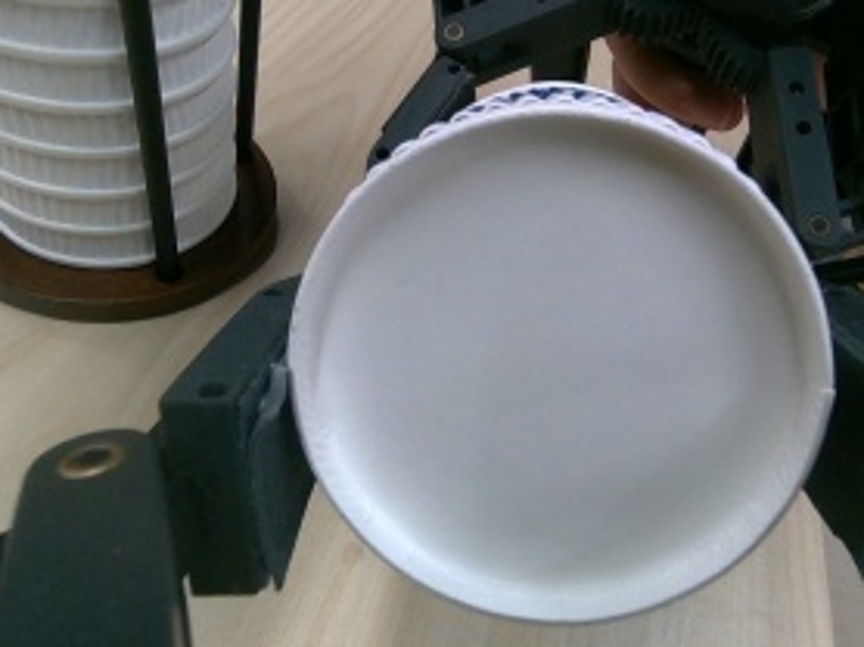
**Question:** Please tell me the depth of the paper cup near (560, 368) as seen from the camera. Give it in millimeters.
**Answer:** 80

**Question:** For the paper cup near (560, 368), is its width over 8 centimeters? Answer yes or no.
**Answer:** No.

